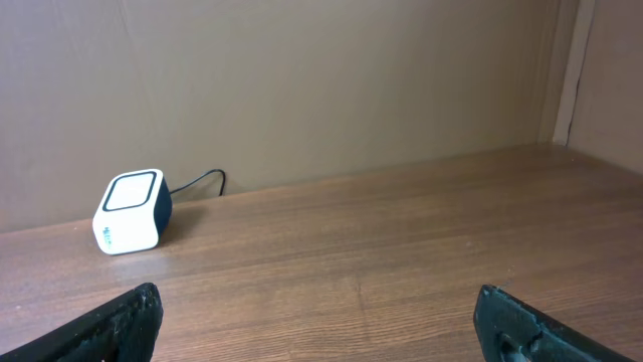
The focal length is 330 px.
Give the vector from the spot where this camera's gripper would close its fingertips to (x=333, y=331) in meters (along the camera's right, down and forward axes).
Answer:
(0.014, 0.111, 0.218)

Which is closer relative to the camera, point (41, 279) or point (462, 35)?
point (41, 279)

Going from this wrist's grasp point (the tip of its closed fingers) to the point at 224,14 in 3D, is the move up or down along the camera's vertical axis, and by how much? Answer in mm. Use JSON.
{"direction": "up", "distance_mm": 303}

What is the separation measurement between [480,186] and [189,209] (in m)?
0.510

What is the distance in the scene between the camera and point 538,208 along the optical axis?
17.92 inches

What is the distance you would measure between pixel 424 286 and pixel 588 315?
14.2 centimetres

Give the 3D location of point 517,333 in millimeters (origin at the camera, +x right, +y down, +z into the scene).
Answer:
(46, 36, 75)

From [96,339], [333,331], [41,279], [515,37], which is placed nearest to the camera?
[96,339]

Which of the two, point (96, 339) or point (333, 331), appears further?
point (333, 331)

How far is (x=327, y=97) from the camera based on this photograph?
1.953 feet

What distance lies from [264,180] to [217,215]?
0.123 metres

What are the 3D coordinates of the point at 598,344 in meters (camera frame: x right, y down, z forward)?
(0.053, 0.031, 0.062)

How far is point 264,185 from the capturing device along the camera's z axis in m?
0.649

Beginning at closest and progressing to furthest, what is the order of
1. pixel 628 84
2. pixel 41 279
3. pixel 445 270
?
pixel 445 270
pixel 41 279
pixel 628 84

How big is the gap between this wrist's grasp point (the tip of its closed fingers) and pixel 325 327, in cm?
25.0

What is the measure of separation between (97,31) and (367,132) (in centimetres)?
48.3

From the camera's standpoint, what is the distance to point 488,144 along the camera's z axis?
66.5cm

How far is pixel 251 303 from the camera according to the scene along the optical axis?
1.189 ft

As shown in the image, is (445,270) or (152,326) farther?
(445,270)

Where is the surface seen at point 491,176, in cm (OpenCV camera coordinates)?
(29.8, -0.6, 55.8)

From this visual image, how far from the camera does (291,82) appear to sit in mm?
579

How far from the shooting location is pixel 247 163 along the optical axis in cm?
62.8

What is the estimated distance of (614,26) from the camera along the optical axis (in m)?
0.526

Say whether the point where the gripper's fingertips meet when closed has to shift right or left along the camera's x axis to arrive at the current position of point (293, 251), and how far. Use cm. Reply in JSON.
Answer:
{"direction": "left", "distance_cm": 3.3}

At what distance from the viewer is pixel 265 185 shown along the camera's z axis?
649 mm

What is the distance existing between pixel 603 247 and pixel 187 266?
0.509 meters

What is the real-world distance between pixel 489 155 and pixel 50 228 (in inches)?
33.53
